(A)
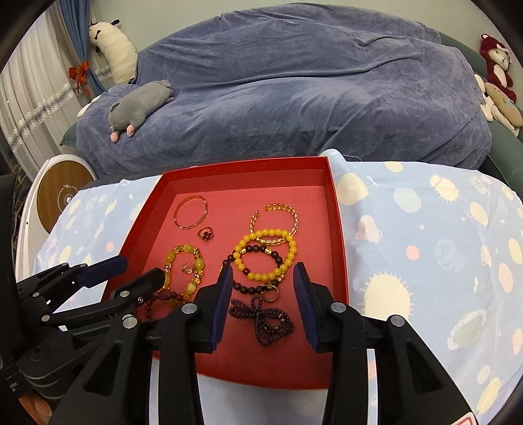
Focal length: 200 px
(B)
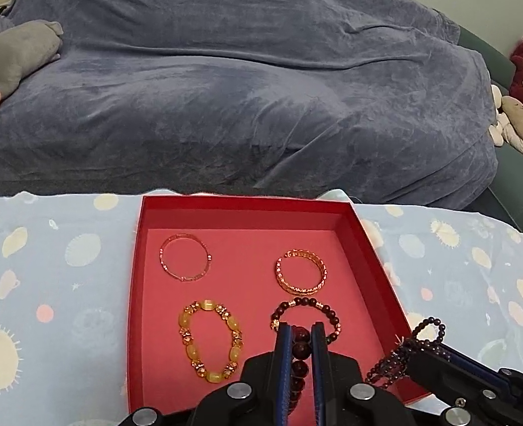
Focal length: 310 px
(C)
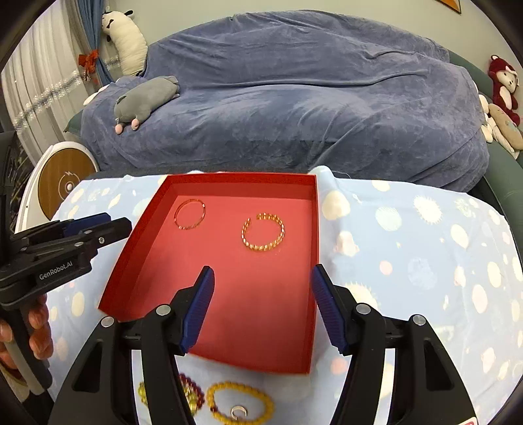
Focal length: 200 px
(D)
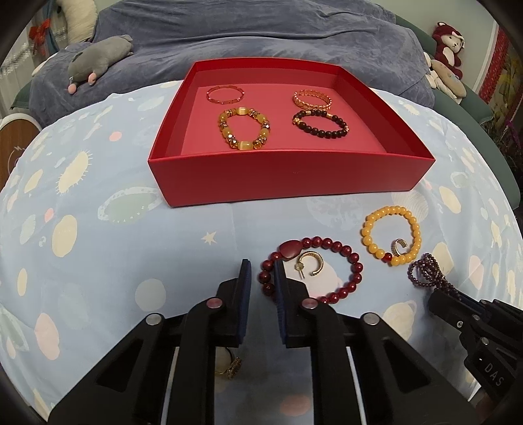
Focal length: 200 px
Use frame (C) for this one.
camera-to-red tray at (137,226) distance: 248 millimeters
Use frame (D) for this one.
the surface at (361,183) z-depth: 152 millimeters
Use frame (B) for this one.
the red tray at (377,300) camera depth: 295 millimeters
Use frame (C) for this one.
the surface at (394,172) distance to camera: 685 millimeters
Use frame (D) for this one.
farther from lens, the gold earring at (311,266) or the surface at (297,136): The surface at (297,136)
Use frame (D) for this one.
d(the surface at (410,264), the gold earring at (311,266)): 92 millimeters
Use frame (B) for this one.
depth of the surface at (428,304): 334 millimeters
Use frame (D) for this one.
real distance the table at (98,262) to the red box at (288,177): 162 millimeters
